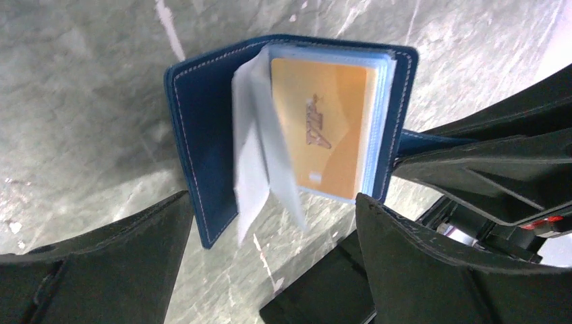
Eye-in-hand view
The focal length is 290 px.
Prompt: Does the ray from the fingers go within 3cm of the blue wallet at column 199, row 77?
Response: no

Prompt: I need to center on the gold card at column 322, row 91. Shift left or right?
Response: right

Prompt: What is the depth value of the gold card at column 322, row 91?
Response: 15.4cm

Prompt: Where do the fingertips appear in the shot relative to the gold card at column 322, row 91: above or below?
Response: below

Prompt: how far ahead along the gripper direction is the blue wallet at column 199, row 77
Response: 3.2cm

